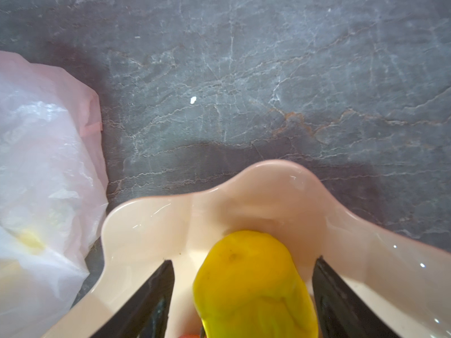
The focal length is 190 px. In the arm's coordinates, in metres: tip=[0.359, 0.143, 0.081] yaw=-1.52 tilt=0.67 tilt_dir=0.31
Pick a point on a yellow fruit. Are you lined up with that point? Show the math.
Yellow fruit: at (251, 287)
Spot straight below the gripper: (238, 272)
Offset right in the image ≈ 0.007 m
Offset up in the image ≈ -0.004 m
Image right, in the arm's axes = (cos(yaw), sin(yaw)) = (cos(-1.52), sin(-1.52)) = (0.051, -0.999)
Image up, in the arm's axes = (-sin(yaw), cos(yaw)) = (0.999, 0.051)
Move = offset right · image right + offset up · image up = 0.007 · (0.051, -0.999) + (-0.004) · (0.999, 0.051) = (-0.004, -0.007) m
Target = tip + move = (0.359, 0.143) + (-0.004, -0.007) = (0.355, 0.136) m
Length of the move = √((-0.004)² + (-0.007)²) = 0.008 m
Lined up (within 0.02 m)? 0.008 < 0.02, so yes
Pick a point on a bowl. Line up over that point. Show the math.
Bowl: at (149, 222)
Spot straight below the gripper: (238, 272)
Offset right in the image ≈ -0.056 m
Offset up in the image ≈ 0.021 m
Image right, in the arm's axes = (cos(yaw), sin(yaw)) = (cos(-1.52), sin(-1.52)) = (0.051, -0.999)
Image up, in the arm's axes = (-sin(yaw), cos(yaw)) = (0.999, 0.051)
Move = offset right · image right + offset up · image up = -0.056 · (0.051, -0.999) + 0.021 · (0.999, 0.051) = (0.018, 0.057) m
Target = tip + move = (0.359, 0.143) + (0.018, 0.057) = (0.377, 0.200) m
Length of the move = √(0.018² + 0.057²) = 0.060 m
Lined up already (within 0.02 m)? 0.060 ≥ 0.02, so no
